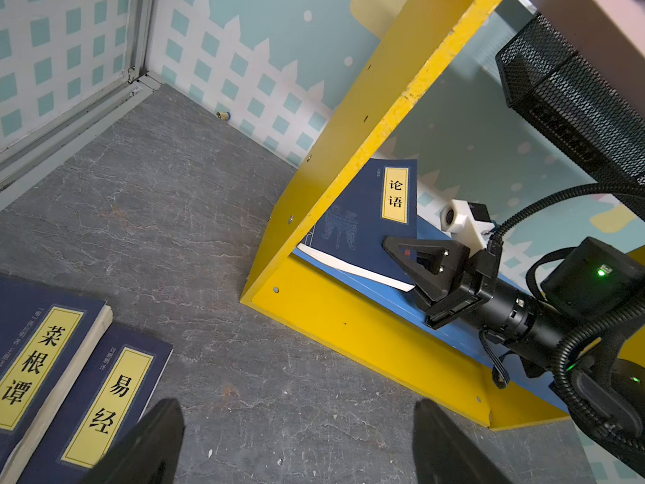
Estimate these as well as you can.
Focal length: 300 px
Query: Now determine: the navy book at [373, 210] or the cover at [24, 323], which is farther from the camera?
Result: The navy book.
Query: In this image, is the yellow label at [92, 440] narrower than 2 inches?
Result: Yes.
